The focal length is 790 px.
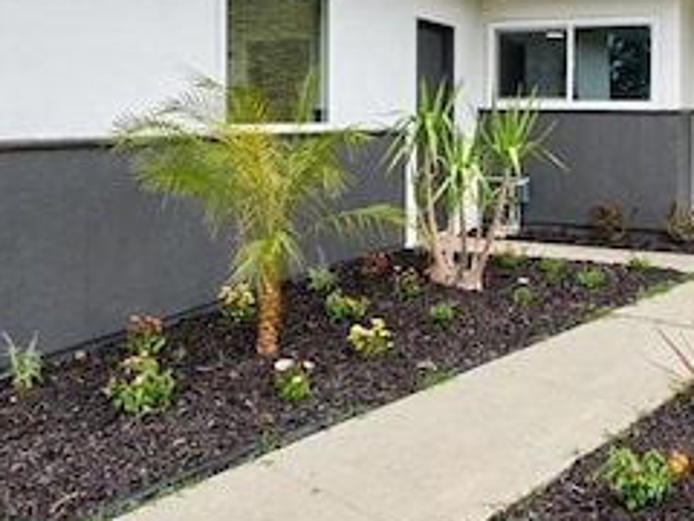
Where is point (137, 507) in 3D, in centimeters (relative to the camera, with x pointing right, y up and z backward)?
(-69, -82, -310)

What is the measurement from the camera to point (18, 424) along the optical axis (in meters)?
3.84

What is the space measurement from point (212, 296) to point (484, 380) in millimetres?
2127

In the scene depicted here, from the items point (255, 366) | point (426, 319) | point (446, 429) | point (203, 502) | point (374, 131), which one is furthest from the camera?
point (374, 131)

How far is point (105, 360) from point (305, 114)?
2158 millimetres

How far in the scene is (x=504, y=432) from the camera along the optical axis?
361 cm

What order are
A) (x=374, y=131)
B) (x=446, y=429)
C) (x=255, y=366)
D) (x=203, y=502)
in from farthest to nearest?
(x=374, y=131) → (x=255, y=366) → (x=446, y=429) → (x=203, y=502)

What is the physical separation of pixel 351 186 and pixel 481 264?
1603 mm

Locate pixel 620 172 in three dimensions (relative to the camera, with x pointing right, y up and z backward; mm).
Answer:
(3033, 960, -8352)

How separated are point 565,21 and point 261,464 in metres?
6.80

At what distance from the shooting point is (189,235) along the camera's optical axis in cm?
540

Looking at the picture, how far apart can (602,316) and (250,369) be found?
2438mm

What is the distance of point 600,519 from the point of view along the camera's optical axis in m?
2.76

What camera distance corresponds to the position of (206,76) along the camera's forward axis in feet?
17.8

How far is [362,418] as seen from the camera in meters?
3.85

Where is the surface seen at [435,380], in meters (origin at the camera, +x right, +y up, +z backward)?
(0.49, -0.61, -4.30)

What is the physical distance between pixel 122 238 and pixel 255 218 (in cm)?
92

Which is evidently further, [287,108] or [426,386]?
[287,108]

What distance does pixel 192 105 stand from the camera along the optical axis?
16.9ft

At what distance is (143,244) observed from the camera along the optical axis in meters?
5.08

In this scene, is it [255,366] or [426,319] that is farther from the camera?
[426,319]

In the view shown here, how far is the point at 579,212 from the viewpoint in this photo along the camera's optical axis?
8718 millimetres
